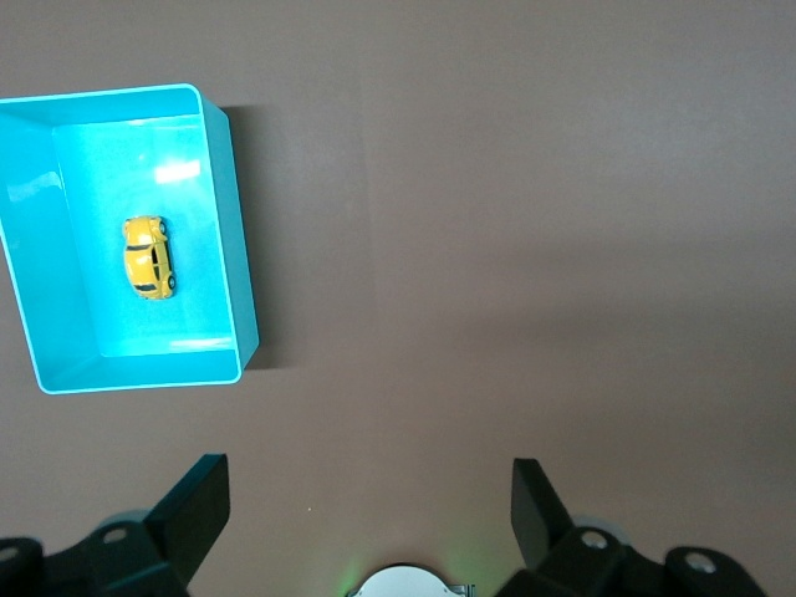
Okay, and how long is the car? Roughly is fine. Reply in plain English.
0.10 metres, roughly.

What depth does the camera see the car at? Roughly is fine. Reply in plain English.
0.58 metres.

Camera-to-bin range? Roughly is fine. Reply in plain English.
Its depth is about 0.57 metres.

